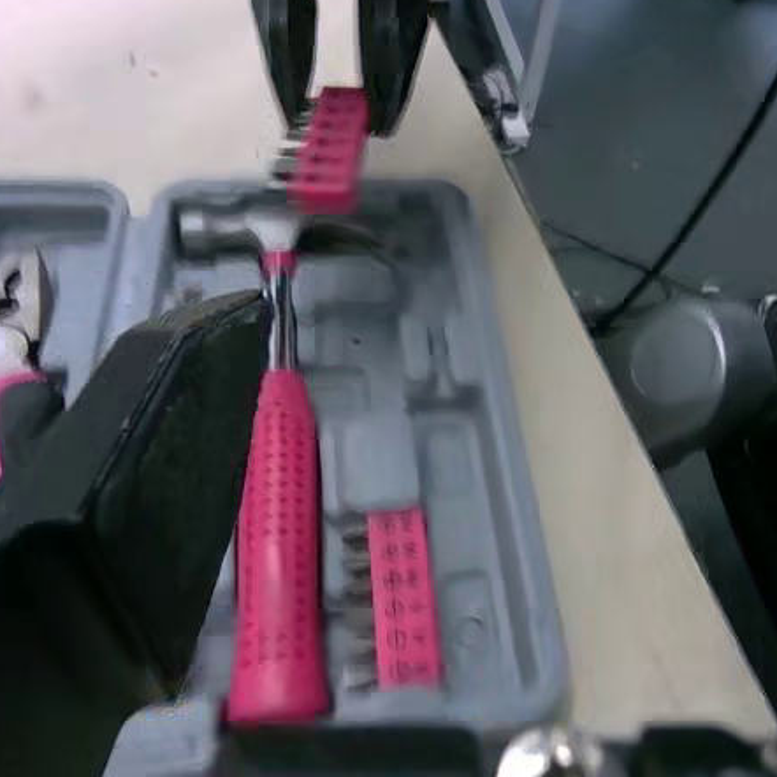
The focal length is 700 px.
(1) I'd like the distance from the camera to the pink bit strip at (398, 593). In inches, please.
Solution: 7 in.
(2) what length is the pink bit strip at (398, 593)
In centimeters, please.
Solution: 5 cm end to end.
